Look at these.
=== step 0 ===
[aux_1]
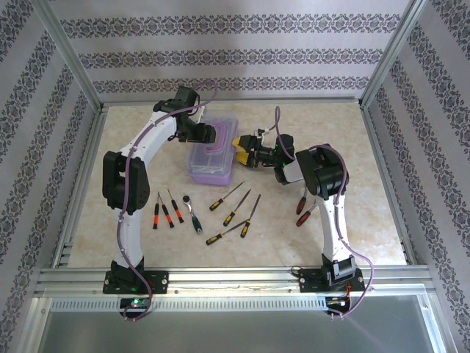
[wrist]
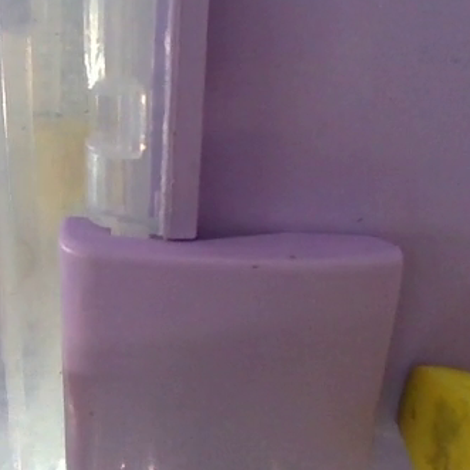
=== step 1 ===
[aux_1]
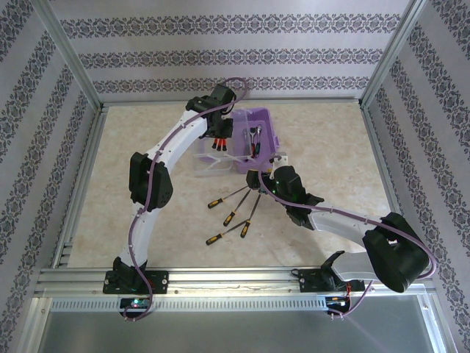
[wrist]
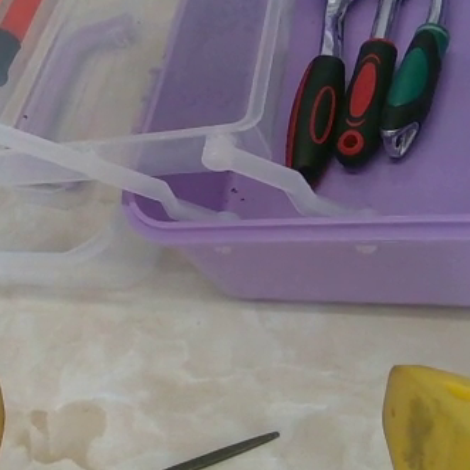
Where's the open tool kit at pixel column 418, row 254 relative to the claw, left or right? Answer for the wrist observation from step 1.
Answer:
I'd say right.
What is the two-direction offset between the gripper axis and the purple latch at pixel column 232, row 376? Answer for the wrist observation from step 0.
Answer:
Go 0.5 cm to the right and 1.4 cm up.
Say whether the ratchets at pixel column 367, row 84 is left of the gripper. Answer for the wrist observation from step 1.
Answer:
No.
